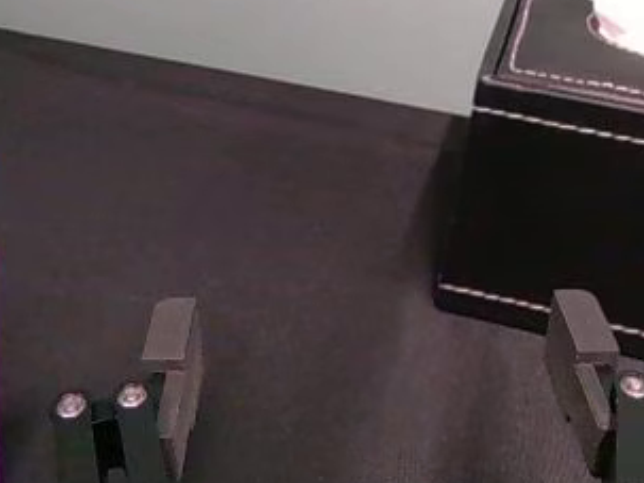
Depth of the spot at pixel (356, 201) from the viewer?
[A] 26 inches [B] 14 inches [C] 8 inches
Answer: [B] 14 inches
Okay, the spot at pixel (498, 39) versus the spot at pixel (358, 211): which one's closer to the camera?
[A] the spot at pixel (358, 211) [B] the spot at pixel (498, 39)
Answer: [B] the spot at pixel (498, 39)
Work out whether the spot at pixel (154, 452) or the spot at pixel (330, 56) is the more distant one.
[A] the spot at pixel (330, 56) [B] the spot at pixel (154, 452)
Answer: [A] the spot at pixel (330, 56)
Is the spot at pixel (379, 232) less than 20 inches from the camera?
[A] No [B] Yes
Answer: [B] Yes
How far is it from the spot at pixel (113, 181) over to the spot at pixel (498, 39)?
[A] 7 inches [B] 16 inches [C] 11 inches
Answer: [A] 7 inches
